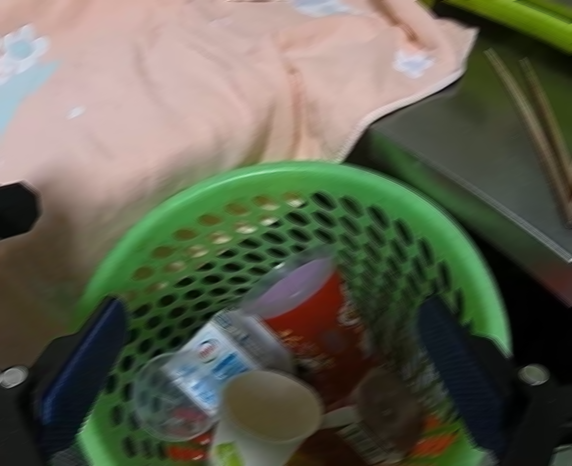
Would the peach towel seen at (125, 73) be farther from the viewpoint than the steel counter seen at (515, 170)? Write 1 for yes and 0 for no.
1
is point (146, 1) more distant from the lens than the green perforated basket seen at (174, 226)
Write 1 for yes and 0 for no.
1
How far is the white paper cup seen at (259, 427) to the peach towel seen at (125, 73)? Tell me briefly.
About 365 millimeters apart.
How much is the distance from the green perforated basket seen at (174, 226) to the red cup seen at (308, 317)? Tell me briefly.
Straight line: 122 millimeters.
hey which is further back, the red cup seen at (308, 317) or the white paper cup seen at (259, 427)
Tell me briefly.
The red cup is further away.
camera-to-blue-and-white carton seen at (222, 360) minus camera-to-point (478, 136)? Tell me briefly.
The blue-and-white carton seen at (222, 360) is farther by 37 millimeters.
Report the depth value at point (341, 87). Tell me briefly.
It's about 282 millimeters away.
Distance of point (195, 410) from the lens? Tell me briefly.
Maybe 273 millimeters.
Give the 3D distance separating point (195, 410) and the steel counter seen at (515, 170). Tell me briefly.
My estimate is 296 millimeters.
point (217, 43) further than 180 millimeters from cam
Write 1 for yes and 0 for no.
1
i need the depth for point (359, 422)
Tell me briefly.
213 millimeters from the camera.
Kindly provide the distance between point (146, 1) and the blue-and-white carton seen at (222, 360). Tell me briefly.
Straight line: 526 millimeters.
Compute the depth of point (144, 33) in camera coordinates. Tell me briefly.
The camera is 434 millimeters from point (144, 33).
